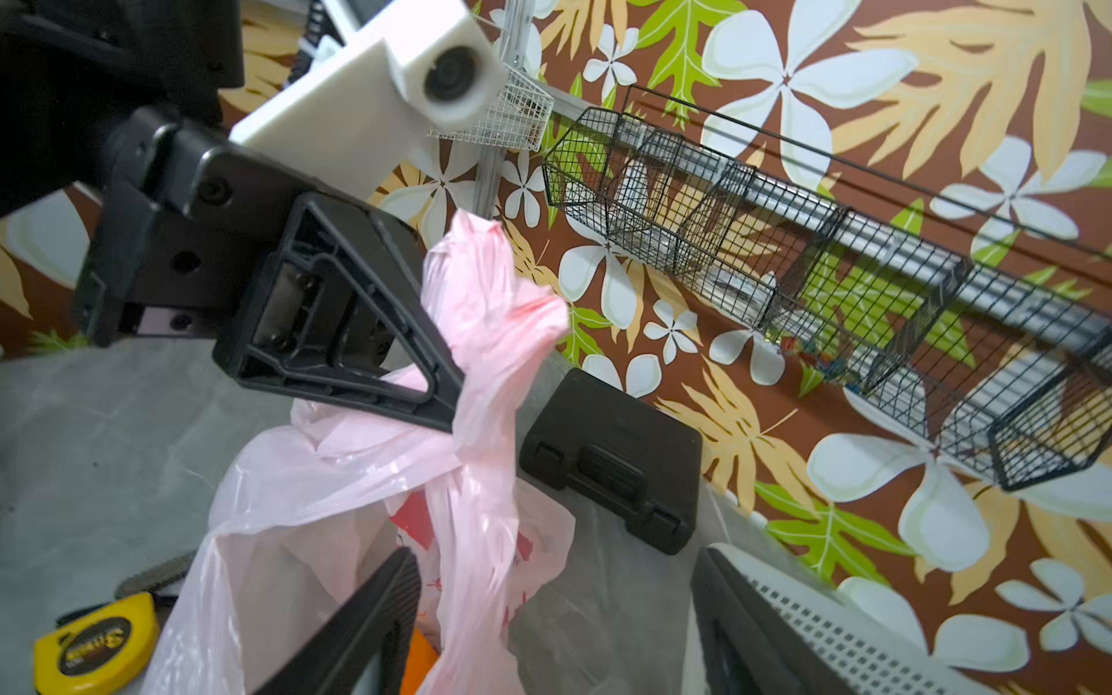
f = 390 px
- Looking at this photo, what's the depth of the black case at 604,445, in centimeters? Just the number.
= 52.2
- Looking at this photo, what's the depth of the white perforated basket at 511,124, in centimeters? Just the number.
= 61.5
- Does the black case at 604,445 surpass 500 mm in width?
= no
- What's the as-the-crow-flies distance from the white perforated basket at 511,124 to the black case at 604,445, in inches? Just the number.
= 18.8
